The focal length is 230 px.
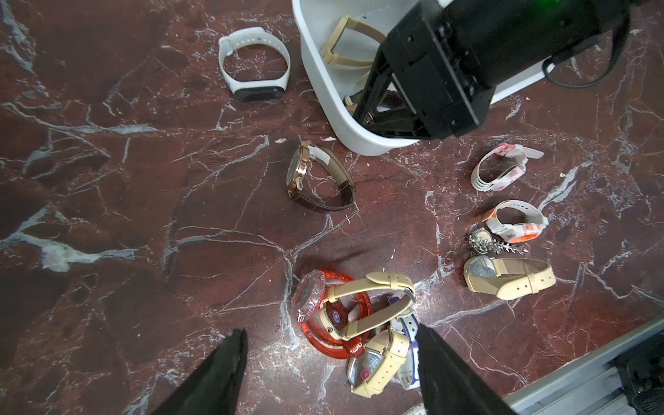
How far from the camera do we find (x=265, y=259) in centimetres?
21.8

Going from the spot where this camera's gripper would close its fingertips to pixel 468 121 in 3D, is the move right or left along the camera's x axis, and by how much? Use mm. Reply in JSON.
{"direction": "right", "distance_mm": 78}

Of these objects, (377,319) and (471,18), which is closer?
(471,18)

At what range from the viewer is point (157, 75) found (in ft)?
0.71

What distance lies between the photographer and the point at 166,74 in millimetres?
218

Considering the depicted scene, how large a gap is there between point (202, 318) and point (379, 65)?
0.24 meters

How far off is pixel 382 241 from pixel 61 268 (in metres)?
0.28

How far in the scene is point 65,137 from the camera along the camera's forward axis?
197 mm

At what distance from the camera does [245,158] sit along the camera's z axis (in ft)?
0.73

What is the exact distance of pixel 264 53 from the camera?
9.36 inches

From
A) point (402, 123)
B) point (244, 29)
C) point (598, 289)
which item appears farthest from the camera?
point (598, 289)

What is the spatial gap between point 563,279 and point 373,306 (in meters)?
0.24

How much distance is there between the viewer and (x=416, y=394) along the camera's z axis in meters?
0.23

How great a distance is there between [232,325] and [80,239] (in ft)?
0.47

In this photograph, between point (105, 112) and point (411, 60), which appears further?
point (105, 112)

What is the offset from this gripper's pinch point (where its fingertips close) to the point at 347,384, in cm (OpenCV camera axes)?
(1.6, 10.7, 12.5)

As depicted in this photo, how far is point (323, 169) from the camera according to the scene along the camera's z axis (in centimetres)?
23.7

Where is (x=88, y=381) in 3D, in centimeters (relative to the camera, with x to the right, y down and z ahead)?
(-19.3, 13.0, 18.3)

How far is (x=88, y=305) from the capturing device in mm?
188

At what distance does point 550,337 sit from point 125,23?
0.54 metres

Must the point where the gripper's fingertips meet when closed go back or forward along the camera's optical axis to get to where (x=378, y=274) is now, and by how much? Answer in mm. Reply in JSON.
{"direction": "forward", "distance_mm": 98}

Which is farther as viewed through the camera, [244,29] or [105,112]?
[244,29]

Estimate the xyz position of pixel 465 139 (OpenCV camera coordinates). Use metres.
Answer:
(0.158, -0.074, 0.273)

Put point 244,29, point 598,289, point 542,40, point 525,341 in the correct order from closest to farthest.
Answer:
point 542,40 → point 244,29 → point 525,341 → point 598,289

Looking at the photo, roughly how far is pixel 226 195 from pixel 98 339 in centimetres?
14.6

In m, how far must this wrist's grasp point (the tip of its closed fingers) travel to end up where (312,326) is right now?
0.11

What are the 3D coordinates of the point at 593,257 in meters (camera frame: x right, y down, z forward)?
(0.329, 0.060, 0.290)
